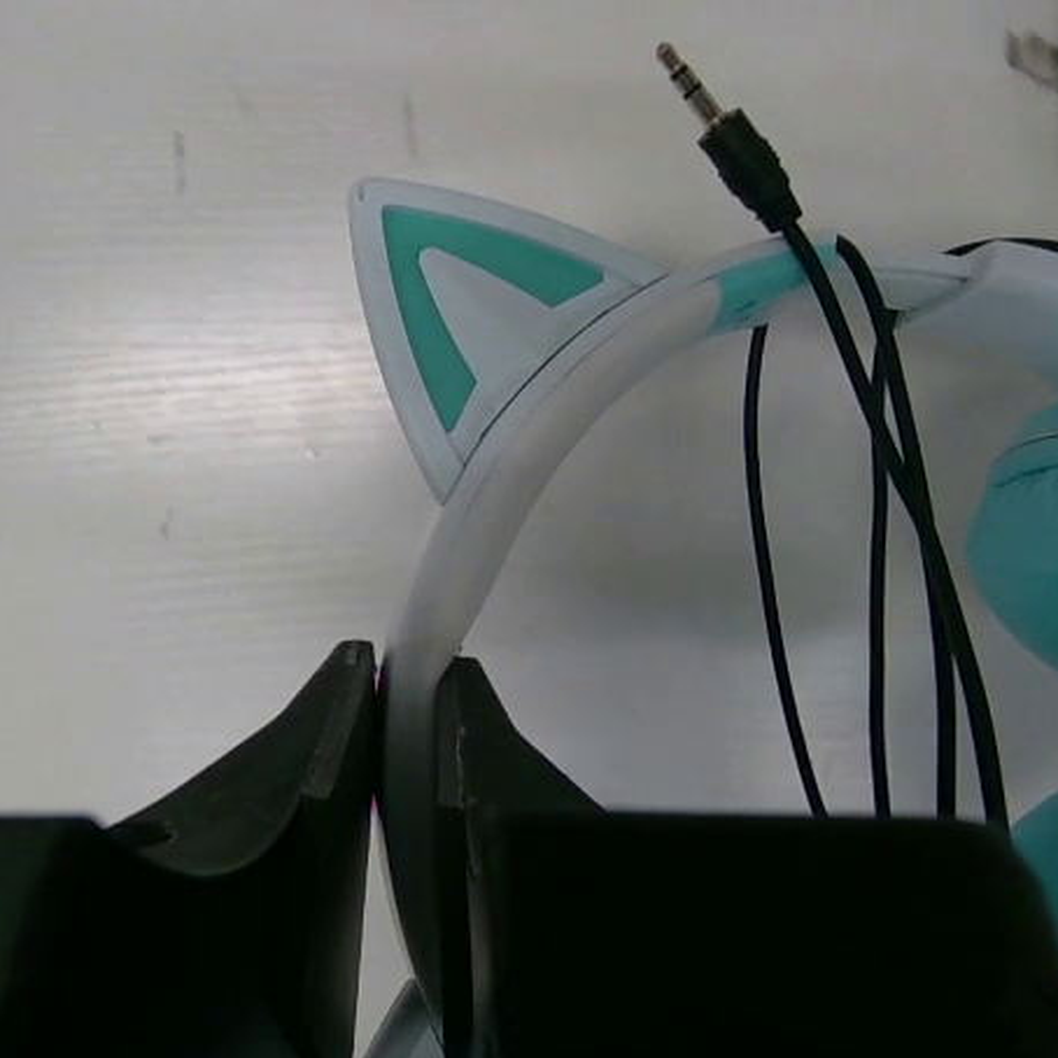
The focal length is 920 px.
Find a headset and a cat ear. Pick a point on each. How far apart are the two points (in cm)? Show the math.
Headset: at (516, 325), depth: about 14.3 cm
Cat ear: at (478, 290), depth: about 14.3 cm
Offset in the image plane: about 0.8 cm
Depth offset = 14.3 - 14.3 = 0.0 cm
Total distance = sqrt(offset in the image plane^2 + depth offset^2) = sqrt(0.8^2 + 0.0^2) = 0.8 cm
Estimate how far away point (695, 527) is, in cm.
27.2
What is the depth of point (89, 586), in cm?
27.8
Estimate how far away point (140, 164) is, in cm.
25.2
